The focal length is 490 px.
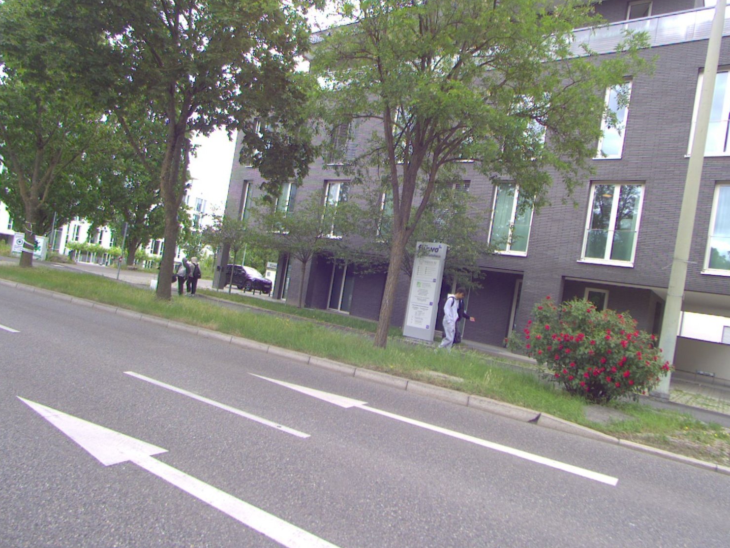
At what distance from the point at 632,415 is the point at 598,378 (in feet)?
2.26

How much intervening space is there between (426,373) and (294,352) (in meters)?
2.46

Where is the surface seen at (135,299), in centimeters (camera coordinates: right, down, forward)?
(-619, 66, 1328)

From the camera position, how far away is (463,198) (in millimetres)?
15945

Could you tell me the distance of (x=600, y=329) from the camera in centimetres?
755

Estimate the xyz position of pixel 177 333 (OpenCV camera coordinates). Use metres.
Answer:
(-3.91, 1.19, 10.26)

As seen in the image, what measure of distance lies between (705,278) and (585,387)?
9672mm

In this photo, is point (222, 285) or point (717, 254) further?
point (222, 285)

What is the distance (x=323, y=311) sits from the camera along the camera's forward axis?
20.5m

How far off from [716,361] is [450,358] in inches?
781

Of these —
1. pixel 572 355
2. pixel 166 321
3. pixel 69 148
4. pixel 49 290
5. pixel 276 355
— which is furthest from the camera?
pixel 69 148

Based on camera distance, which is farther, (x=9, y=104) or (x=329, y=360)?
(x=9, y=104)

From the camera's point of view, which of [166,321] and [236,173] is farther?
[236,173]

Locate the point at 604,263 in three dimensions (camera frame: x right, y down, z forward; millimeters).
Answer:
(8046, -354, 16063)

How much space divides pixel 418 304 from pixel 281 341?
6.72 m

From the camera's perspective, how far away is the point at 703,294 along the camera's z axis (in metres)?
15.0

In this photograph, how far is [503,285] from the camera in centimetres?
1929

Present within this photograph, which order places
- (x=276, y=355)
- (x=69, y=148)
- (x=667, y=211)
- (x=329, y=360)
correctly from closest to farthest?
(x=329, y=360)
(x=276, y=355)
(x=667, y=211)
(x=69, y=148)

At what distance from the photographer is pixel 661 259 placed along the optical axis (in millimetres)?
14845

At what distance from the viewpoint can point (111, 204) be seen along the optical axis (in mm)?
38258

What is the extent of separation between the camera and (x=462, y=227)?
16.8m

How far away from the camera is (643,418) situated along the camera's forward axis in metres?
7.12

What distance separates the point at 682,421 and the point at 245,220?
19.3 metres
